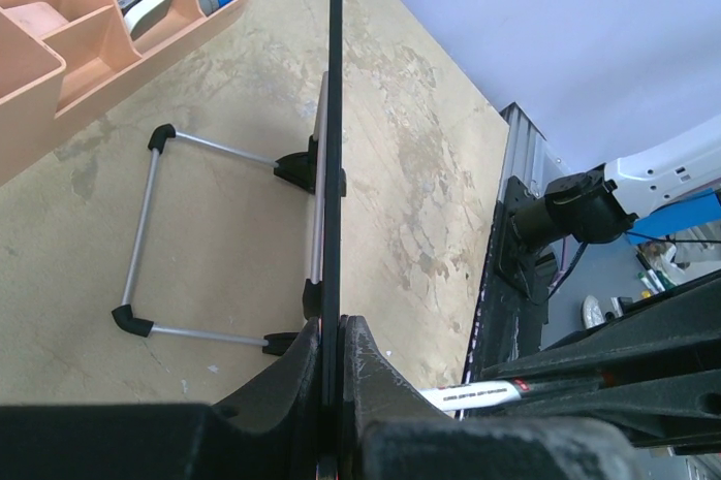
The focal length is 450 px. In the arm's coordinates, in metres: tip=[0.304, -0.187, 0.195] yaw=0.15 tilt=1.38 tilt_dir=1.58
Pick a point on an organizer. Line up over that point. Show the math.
Organizer: at (55, 76)
Spot straight below the gripper: (175, 406)
Gap right in the image ≈ -0.113 m
Gap up in the image ≈ 0.132 m
Image right, in the arm's axes = (cos(yaw), sin(yaw)) = (cos(0.15), sin(0.15)) = (0.989, 0.149)
Image up, in the arm's axes = (-sin(yaw), cos(yaw)) = (-0.149, 0.989)
Move = gap right · image right + gap up · image up = -0.113 · (0.989, 0.149) + 0.132 · (-0.149, 0.989) = (-0.131, 0.114) m
New position = tip + move = (0.304, -0.187) + (-0.131, 0.114) = (0.173, -0.073) m
Distance to move = √((-0.131)² + 0.114²) = 0.174 m
Lined up before moving (within 0.02 m)? 0.174 ≥ 0.02, so no
